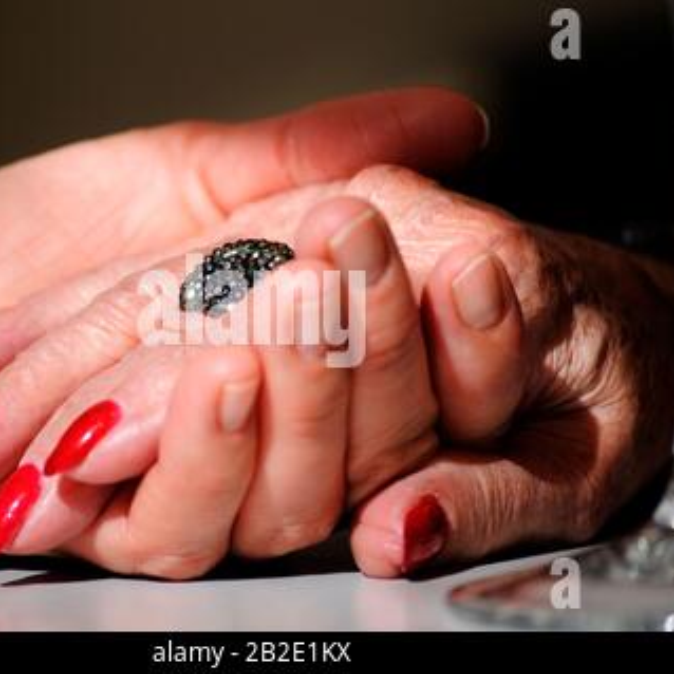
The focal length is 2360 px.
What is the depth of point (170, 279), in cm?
42.2
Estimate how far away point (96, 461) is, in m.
0.38
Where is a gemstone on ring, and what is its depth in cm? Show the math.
Pixel: (231, 273)
Endpoints: (180, 303), (286, 244)
Apparent size = √((286 − 180)² + (303 − 244)²) = 121 px
Real size ≈ 2.1 cm
Distance from the camera = focal length × real size / apparent size = 2360 × 2.1 / 121 = 41.0 cm
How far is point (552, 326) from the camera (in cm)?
42.2
